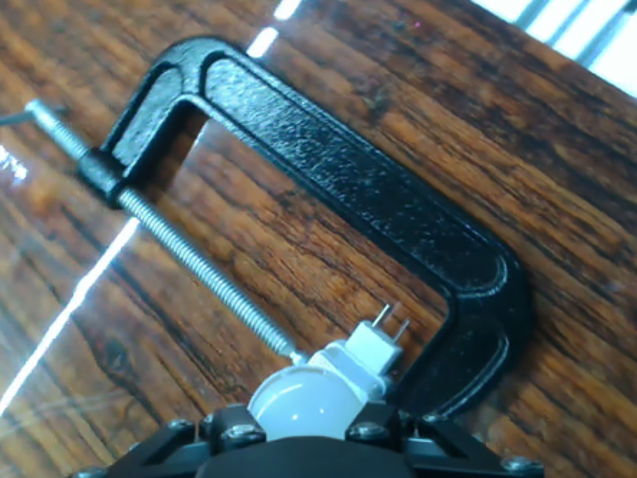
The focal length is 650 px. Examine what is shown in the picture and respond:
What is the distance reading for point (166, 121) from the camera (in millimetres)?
425

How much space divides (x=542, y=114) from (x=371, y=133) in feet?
0.32

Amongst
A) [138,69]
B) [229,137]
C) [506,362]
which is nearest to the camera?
[506,362]

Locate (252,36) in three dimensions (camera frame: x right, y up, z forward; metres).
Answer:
(-0.043, 0.131, 0.420)

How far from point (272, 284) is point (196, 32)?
17.8cm

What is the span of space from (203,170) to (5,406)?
0.24 metres

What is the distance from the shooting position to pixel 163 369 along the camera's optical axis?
440 millimetres

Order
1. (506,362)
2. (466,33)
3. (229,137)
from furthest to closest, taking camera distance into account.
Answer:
(229,137) > (466,33) > (506,362)

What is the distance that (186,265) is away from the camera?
16.16 inches

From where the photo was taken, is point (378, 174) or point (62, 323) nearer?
point (378, 174)

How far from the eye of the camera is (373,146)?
0.38 metres

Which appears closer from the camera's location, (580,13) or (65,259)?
(580,13)

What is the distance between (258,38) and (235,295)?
0.545ft

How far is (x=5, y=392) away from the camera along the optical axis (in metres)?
0.49

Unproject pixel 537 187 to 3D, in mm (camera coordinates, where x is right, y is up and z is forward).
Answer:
(118, 28, 351)

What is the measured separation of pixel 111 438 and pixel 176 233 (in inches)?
6.13

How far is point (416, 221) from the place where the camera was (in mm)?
364

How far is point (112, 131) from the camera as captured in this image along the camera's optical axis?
43.8cm

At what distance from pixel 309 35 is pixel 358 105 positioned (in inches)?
2.24

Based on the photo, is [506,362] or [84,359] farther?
[84,359]

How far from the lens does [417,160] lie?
0.38m

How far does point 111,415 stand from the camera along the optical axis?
0.46 meters

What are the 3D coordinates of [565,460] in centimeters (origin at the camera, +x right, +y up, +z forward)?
(13.0, -11.6, 34.4)
